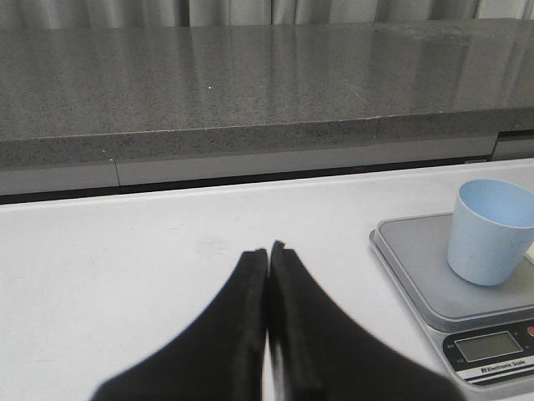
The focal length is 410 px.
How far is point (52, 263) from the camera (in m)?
0.468
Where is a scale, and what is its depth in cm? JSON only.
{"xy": [477, 326], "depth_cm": 36.9}
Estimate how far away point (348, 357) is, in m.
0.067
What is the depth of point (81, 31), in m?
0.987
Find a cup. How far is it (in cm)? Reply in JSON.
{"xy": [492, 230], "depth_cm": 34.4}
